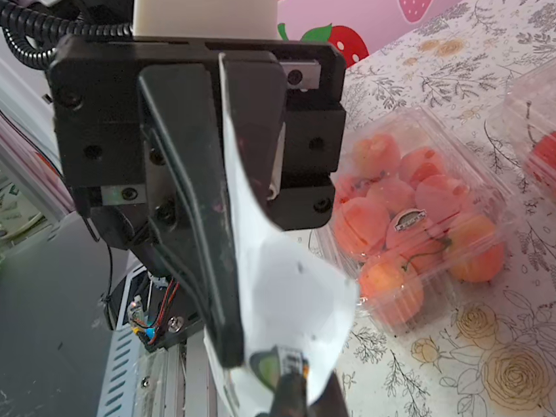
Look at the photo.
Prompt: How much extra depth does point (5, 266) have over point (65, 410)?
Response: Point (5, 266) is farther by 30.5 cm.

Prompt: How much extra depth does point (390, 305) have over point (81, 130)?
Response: Point (390, 305) is farther by 15.0 cm.

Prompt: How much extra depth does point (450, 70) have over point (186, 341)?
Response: Point (450, 70) is farther by 9.9 cm.

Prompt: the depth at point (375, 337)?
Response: That's 34.0 cm.

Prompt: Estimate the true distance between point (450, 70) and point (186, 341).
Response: About 42.7 cm.

